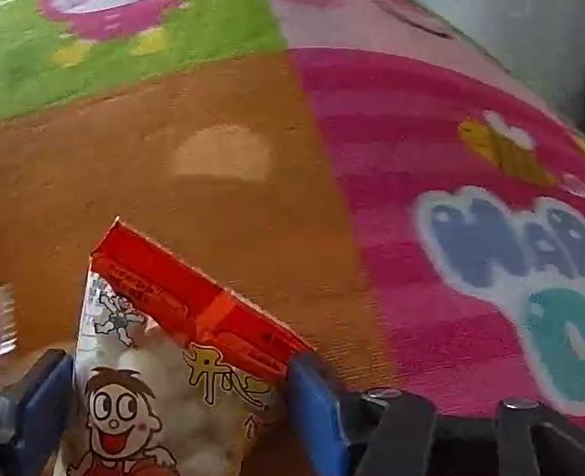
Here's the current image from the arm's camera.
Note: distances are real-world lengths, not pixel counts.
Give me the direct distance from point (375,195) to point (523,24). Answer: 64.9cm
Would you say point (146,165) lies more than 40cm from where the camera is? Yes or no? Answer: no
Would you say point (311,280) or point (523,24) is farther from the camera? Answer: point (523,24)
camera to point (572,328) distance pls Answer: 19.9cm
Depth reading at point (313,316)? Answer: 18.8cm
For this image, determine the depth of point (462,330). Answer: 18.8cm
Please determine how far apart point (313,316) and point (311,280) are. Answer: 1.3cm
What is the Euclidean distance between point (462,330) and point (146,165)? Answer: 12.4cm
